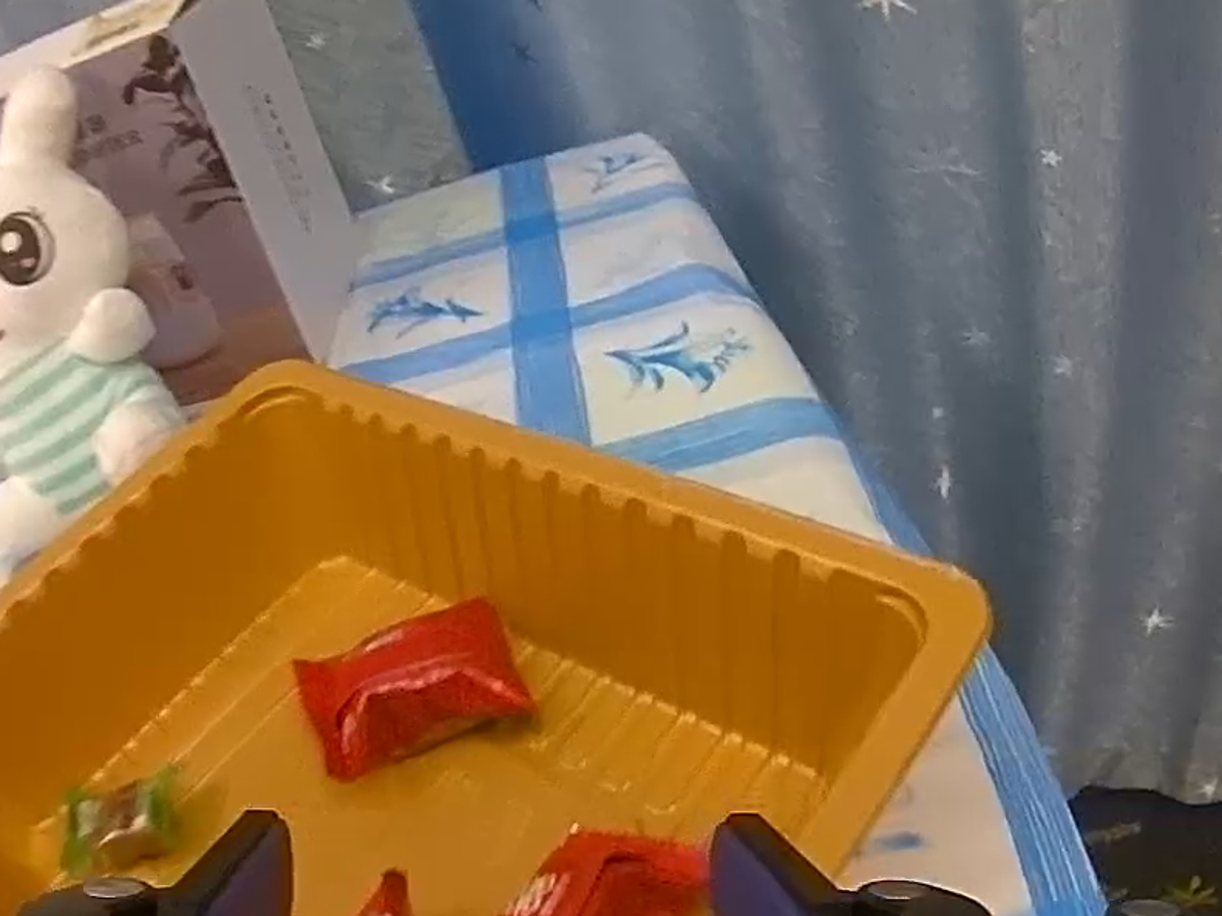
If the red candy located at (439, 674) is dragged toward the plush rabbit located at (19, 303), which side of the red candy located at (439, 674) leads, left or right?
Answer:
left
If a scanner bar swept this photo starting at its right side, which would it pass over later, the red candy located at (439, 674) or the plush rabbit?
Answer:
the plush rabbit
